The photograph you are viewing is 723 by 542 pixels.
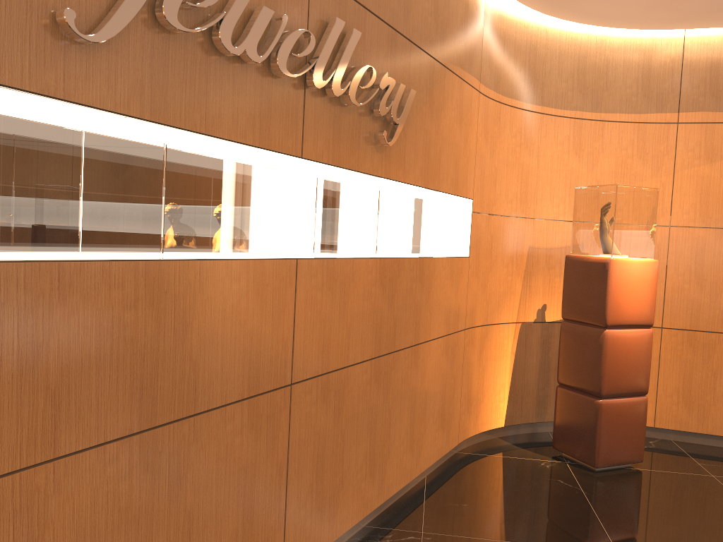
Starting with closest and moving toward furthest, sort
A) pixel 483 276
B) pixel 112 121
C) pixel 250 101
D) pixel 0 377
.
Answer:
pixel 0 377 < pixel 112 121 < pixel 250 101 < pixel 483 276

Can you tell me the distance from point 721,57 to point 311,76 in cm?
403

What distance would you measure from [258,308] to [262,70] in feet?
2.83

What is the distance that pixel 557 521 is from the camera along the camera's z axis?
3548 millimetres

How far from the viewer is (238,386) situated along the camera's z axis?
2.26 metres

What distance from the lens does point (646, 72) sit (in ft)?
16.7

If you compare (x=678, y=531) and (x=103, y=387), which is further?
(x=678, y=531)

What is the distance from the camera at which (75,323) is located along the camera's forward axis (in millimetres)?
1645

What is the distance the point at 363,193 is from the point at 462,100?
146 centimetres

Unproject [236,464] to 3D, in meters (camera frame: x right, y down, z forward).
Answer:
(-0.45, 0.70, 2.28)

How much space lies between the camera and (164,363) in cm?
193

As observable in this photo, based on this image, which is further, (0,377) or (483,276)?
(483,276)

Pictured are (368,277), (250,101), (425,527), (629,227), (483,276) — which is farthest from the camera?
(483,276)

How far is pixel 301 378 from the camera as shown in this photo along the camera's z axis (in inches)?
103

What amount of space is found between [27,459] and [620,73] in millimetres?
5046

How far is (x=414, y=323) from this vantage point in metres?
3.62

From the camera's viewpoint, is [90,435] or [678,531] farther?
[678,531]

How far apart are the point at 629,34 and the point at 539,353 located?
2.68 meters

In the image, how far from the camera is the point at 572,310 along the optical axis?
4.55 metres

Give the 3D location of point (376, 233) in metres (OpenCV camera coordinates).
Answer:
(0.08, -0.19, 3.14)

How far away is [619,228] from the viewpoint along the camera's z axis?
169 inches

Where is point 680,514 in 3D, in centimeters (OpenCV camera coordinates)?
(190, 145, 372)

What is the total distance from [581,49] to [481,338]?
247 centimetres
